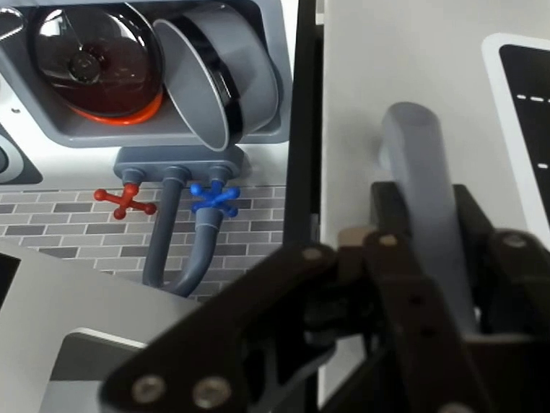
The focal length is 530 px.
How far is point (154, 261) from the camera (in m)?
0.491
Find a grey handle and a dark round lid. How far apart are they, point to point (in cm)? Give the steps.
Grey handle: at (412, 136), depth ≈ 16.8 cm
Dark round lid: at (94, 53), depth ≈ 46.5 cm
Difference across the image ≈ 24.6 cm
Depth difference = 46.5 - 16.8 = 29.7 cm
Total distance = sqrt(difference across the image^2 + depth difference^2) = sqrt(24.6^2 + 29.7^2) = 38.6 cm
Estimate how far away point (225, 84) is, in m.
0.405
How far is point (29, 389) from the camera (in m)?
0.252
